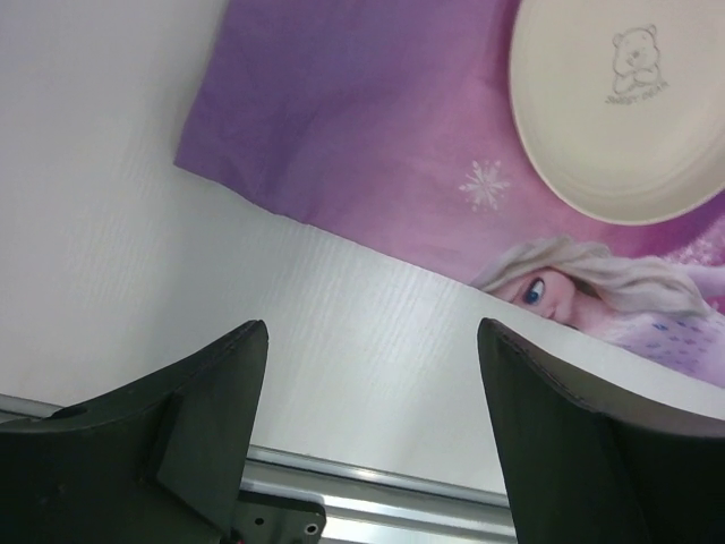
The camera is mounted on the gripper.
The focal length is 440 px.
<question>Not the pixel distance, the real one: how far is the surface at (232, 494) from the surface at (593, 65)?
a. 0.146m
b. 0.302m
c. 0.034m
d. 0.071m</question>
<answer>b. 0.302m</answer>
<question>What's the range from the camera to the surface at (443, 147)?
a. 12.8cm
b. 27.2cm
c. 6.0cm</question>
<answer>b. 27.2cm</answer>
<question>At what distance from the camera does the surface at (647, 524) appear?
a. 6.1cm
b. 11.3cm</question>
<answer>a. 6.1cm</answer>
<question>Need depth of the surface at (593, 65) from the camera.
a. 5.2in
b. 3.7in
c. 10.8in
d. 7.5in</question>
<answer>c. 10.8in</answer>
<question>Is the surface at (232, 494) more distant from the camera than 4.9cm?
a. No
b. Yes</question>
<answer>b. Yes</answer>
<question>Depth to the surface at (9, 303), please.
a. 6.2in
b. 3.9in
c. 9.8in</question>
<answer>c. 9.8in</answer>
